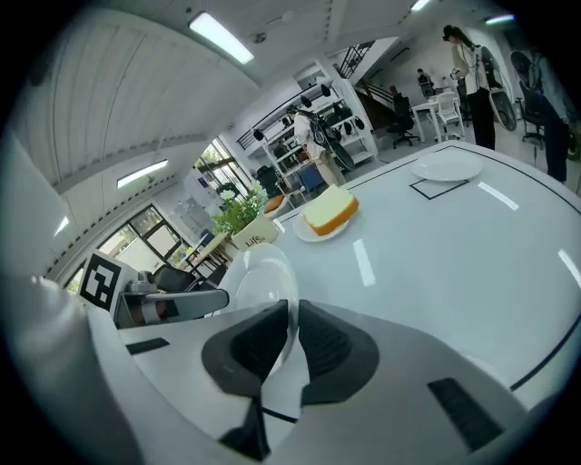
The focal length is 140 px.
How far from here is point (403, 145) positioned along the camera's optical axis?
2.229 metres

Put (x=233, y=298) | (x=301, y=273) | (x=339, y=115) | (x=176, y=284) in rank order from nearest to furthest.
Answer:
(x=233, y=298) → (x=301, y=273) → (x=176, y=284) → (x=339, y=115)

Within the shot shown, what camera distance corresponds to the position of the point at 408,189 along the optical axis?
210 mm

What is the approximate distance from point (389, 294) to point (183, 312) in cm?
22.7

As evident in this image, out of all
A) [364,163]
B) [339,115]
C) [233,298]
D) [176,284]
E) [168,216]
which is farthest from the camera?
[168,216]

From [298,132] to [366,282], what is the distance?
6.300 feet

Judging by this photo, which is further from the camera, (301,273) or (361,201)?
(361,201)

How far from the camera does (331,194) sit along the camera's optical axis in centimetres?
28.9

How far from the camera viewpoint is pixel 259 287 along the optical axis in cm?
15.6

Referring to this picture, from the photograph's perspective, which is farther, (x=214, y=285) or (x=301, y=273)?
(x=214, y=285)

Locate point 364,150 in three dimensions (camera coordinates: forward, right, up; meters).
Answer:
(2.827, 1.745, 2.067)

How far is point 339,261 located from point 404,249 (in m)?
0.090

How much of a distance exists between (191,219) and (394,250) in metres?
4.598

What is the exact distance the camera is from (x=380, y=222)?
201mm

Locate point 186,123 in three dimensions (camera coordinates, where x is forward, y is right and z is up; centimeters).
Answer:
(194.4, -223.4, 231.0)

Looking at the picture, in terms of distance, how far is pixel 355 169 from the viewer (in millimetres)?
2656

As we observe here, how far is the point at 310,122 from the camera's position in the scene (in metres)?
1.415

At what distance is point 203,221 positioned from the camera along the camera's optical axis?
150.69 inches

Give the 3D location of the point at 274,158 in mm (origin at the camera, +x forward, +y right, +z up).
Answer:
(2906, -435, 1756)

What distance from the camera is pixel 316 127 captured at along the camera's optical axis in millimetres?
1424

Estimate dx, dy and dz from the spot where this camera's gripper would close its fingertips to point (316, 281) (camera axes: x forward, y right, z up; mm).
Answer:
(88, 41, -16)

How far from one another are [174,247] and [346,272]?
4.797 m

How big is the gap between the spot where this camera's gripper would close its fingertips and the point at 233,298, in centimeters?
10.1

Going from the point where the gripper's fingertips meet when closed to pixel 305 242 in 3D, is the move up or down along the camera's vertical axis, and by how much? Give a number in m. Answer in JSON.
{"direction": "up", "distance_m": 0.035}

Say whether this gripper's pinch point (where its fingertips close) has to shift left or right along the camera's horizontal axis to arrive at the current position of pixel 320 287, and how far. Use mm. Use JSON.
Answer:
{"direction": "right", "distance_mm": 44}

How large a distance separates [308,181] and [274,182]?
4.902 feet

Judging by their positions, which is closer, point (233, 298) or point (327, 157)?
point (233, 298)
